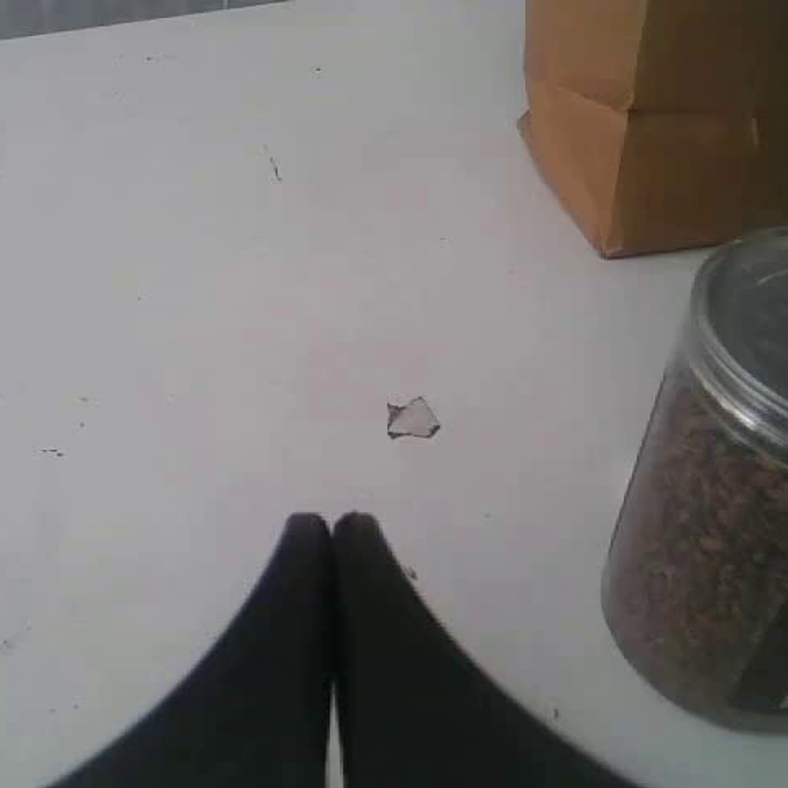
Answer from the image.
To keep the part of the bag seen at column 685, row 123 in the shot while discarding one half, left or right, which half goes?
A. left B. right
A. left

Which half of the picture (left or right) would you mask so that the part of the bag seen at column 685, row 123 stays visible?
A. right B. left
B. left

